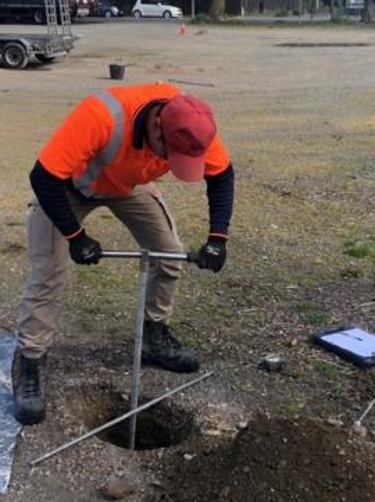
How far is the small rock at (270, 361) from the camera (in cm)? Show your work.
Opposite edges: (259, 362), (284, 362)
Physical span ≈ 13.6 cm
Span in the image = 284 − 259 = 25 px
Focal length ≈ 830 px
Distance from the camera = focal length × physical span / span in the image = 830 × 13.6 / 25 = 451.5 cm
